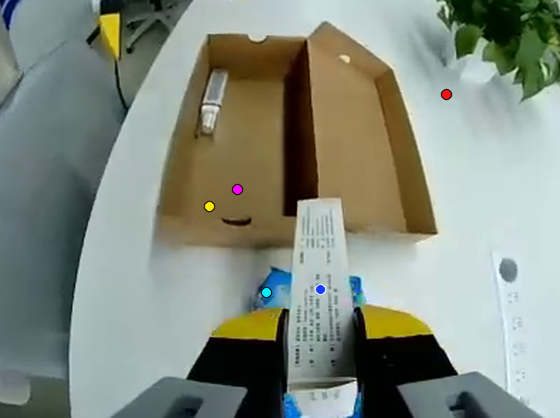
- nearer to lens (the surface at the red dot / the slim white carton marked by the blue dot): slim white carton marked by the blue dot
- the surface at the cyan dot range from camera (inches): 11.4
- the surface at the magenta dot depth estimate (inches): 14.8
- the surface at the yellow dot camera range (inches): 14.3
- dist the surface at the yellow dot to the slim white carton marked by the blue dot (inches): 10.2
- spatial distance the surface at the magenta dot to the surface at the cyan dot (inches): 5.7
